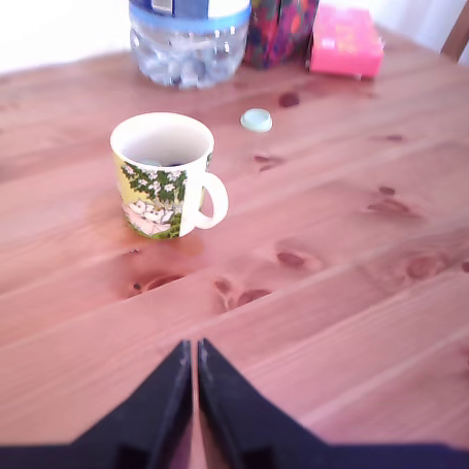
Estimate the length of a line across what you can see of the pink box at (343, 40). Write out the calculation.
Physical size ≈ 9.3 cm
Opposite edges: (313, 37), (383, 45)
Size in pixels = √((383 - 313)² + (45 - 37)²) = 70 px
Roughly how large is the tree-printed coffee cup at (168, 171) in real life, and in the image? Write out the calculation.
Physical size ≈ 10.7 cm
Opposite edges: (157, 112), (181, 235)
Size in pixels = √((181 - 157)² + (235 - 112)²) = 125 px
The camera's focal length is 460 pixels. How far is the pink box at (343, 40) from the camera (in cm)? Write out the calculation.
Depth = focal length · physical size / size in pixels = 460 · 9.3 / 70 = 61.1 cm
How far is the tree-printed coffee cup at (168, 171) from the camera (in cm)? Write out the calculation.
Depth = focal length · physical size / size in pixels = 460 · 10.7 / 125 = 39.4 cm
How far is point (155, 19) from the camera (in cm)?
54.2
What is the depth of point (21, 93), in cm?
58.2
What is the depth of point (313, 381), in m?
0.32
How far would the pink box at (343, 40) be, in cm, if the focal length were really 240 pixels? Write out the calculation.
Depth = focal length · physical size / size in pixels = 240 · 9.3 / 70 = 31.9 cm
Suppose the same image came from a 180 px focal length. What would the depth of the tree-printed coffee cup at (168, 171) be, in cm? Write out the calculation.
Depth = focal length · physical size / size in pixels = 180 · 10.7 / 125 = 15.4 cm
